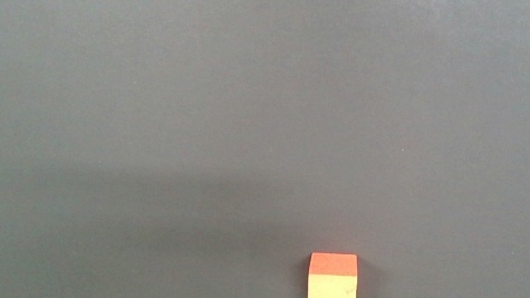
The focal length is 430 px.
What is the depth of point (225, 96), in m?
0.551
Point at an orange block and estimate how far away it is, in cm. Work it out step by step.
Pixel: (333, 271)
Edge pixels: (308, 285), (356, 287)
Size in the image = sqrt((356 - 308)^2 + (287 - 285)^2) = 48 px
Real size ≈ 6.0 cm
Depth = focal length * real size / size in the image = 430 * 6.0 / 48 = 53.8 cm
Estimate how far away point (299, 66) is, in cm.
53.4
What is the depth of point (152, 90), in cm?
55.6
